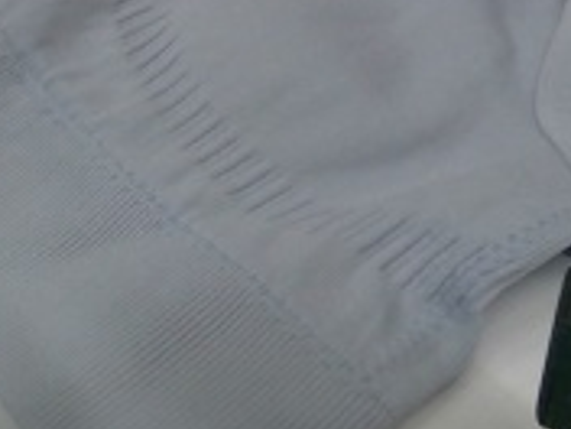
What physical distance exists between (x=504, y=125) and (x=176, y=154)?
0.09 m

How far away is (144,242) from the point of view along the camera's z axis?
15.9 cm

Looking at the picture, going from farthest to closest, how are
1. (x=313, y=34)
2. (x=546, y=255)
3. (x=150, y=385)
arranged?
1. (x=313, y=34)
2. (x=546, y=255)
3. (x=150, y=385)

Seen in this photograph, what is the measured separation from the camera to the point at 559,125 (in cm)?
20.2

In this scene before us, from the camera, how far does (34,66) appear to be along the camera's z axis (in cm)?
18.1

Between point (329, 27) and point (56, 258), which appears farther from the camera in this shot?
point (329, 27)

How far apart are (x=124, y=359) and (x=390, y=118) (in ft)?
0.32

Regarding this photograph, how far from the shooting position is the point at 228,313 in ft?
0.49

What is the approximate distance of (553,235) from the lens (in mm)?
163

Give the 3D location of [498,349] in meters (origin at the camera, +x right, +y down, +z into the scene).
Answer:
(0.046, 0.030, 0.163)

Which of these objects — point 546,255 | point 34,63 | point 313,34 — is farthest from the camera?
point 313,34

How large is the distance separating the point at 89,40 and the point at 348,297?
10.0 centimetres

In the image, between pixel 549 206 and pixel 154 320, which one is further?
pixel 549 206

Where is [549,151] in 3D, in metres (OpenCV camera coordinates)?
(0.065, -0.016, 0.192)

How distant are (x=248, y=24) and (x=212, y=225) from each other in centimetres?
7.3

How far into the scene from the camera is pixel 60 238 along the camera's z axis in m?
0.16

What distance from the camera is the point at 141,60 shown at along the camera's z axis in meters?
0.19

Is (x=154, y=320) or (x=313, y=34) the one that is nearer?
(x=154, y=320)

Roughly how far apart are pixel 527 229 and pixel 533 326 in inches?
0.90

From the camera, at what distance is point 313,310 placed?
153mm

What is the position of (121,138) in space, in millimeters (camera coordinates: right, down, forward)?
(-42, -19, 177)

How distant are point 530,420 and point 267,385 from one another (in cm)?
5.5

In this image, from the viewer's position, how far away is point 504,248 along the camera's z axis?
0.16 metres
